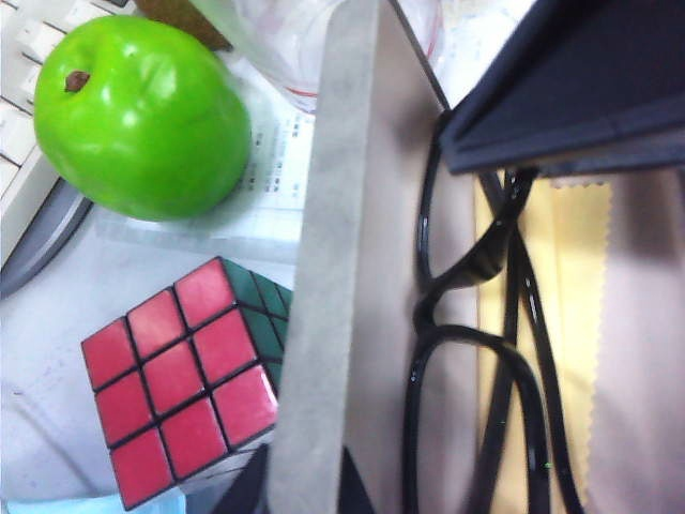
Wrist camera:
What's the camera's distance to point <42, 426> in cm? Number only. 22.6
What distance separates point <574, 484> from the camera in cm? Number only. 13.4
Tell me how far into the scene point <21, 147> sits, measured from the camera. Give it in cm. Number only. 22.7
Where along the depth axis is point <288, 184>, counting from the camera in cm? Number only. 21.3
